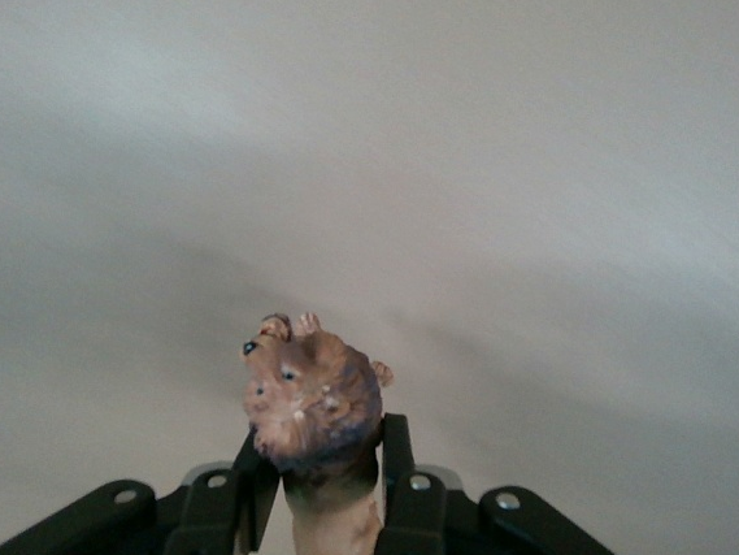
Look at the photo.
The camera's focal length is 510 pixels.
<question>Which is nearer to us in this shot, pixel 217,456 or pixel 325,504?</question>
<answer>Pixel 325,504.</answer>
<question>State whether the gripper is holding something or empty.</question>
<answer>Holding something</answer>
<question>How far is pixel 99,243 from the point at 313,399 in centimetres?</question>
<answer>Around 21.3cm.</answer>
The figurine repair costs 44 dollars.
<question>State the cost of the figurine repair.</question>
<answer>44 dollars</answer>
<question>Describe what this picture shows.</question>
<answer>A small brown sculpted animal figure is held between two black gripper fingers in front of a plain, blurry grey background.</answer>
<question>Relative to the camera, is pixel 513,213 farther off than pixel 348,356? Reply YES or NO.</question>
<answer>YES.</answer>
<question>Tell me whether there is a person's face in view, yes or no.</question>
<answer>No</answer>
